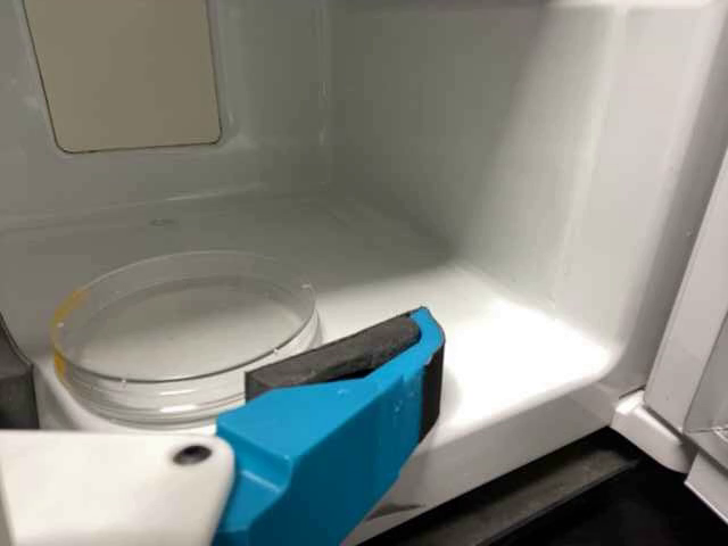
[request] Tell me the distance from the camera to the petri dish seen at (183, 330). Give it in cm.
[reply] 22.1 centimetres
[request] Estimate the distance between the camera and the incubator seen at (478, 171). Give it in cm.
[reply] 25.3 centimetres
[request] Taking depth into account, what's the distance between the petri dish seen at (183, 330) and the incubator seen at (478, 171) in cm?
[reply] 15.7 centimetres
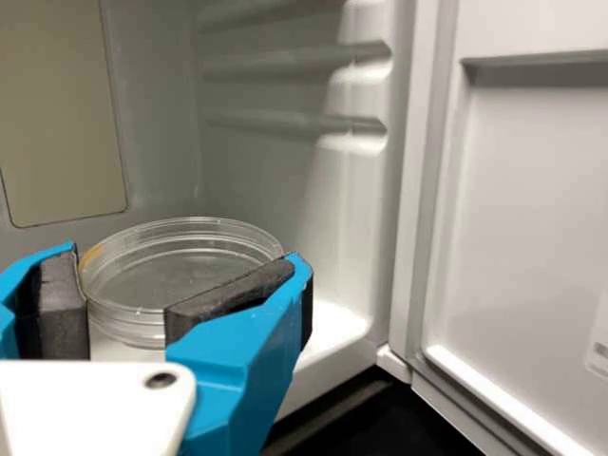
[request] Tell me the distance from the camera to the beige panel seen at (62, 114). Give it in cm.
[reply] 41.5 centimetres
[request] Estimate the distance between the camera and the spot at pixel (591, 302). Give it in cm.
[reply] 18.1 centimetres
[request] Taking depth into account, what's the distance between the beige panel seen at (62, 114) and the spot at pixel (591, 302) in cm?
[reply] 44.6 centimetres
